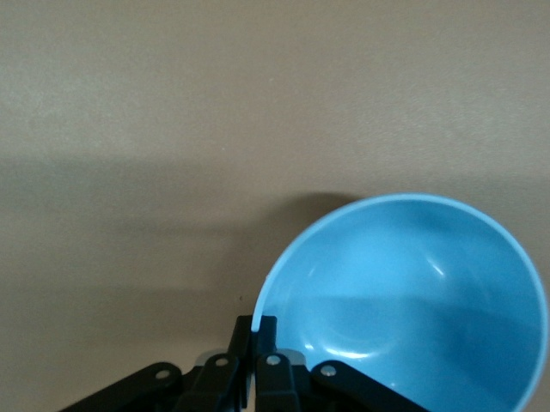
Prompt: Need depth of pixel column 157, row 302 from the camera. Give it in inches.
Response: Close to 7.6 inches.

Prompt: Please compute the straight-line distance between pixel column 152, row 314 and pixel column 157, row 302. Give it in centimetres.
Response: My estimate is 0.8 centimetres.

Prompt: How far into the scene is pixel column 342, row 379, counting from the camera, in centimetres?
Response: Pixel column 342, row 379 sits about 10.4 centimetres away.

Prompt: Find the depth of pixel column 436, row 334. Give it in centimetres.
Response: The depth is 18.4 centimetres.

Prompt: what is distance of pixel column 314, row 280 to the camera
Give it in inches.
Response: 7.1 inches from the camera.

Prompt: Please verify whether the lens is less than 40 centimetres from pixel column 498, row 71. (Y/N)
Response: Y.

